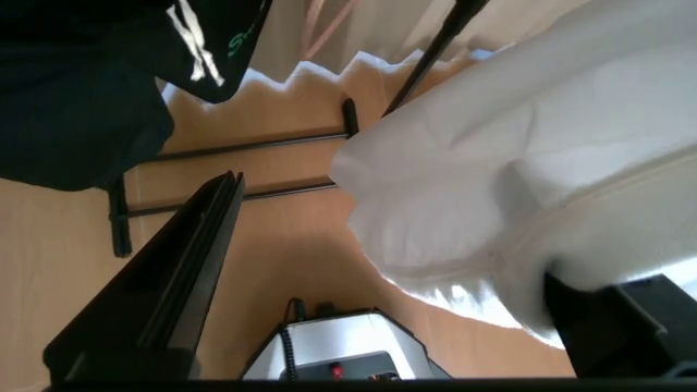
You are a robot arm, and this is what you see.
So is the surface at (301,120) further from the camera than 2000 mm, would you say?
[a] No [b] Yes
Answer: a
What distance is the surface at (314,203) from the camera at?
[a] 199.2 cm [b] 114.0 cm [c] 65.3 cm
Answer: b
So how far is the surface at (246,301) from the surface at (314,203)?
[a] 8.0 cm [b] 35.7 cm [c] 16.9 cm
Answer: b
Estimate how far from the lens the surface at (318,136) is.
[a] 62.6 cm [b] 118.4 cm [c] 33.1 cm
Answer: b
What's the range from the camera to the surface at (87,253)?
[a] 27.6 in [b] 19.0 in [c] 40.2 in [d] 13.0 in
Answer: c
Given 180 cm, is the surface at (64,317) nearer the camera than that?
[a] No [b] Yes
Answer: b
